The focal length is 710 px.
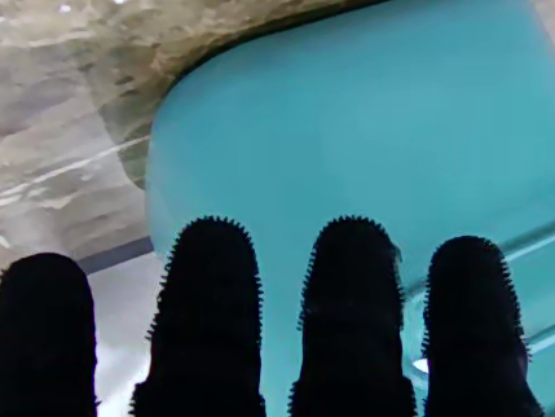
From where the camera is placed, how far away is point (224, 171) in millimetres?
222

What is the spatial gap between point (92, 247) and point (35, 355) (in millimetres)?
380

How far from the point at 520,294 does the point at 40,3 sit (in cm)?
14.9

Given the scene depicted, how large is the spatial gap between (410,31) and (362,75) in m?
0.03

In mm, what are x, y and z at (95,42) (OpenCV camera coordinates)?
(-48, -44, 200)

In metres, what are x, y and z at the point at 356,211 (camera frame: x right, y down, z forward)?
(0.024, 0.001, 0.208)

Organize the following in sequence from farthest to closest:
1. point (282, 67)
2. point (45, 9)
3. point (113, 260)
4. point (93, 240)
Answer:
point (113, 260)
point (93, 240)
point (282, 67)
point (45, 9)

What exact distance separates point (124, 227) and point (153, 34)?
25.0 cm

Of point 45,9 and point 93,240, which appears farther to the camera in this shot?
point 93,240

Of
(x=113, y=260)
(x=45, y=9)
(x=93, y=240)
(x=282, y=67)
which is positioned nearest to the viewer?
(x=45, y=9)

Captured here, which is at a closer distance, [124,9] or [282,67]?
[124,9]

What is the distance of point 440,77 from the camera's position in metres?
0.23

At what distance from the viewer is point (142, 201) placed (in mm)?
397

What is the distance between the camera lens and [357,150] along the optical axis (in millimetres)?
214

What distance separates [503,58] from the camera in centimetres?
23.8

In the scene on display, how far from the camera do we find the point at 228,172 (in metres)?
0.22

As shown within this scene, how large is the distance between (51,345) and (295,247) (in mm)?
109

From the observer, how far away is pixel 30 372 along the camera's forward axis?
0.11 meters

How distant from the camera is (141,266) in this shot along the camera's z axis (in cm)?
56.8

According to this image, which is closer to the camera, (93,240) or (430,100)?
(430,100)

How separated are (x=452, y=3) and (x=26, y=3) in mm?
137

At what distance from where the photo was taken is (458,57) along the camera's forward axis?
0.764 feet

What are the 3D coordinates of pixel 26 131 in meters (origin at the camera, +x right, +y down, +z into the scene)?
(-0.081, -0.024, 0.243)
